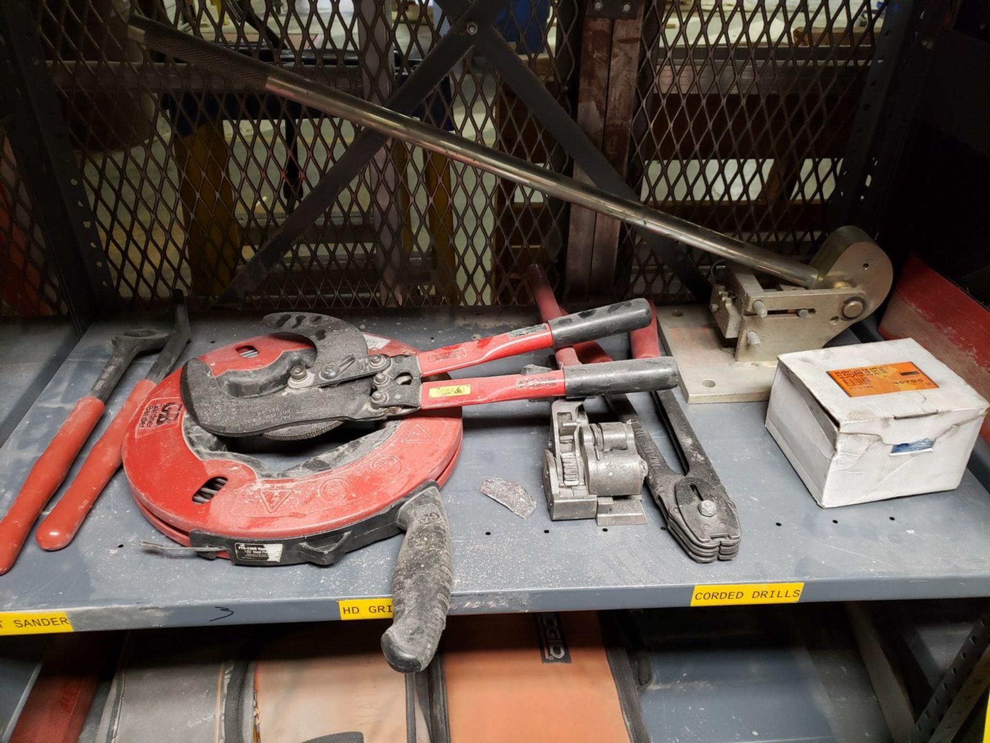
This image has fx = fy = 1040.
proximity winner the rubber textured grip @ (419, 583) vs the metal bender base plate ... rubber textured grip
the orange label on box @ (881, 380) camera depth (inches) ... 33.8
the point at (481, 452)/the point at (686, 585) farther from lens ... point at (481, 452)
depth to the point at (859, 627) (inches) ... 43.5
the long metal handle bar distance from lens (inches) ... 36.4
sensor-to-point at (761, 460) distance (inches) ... 36.1
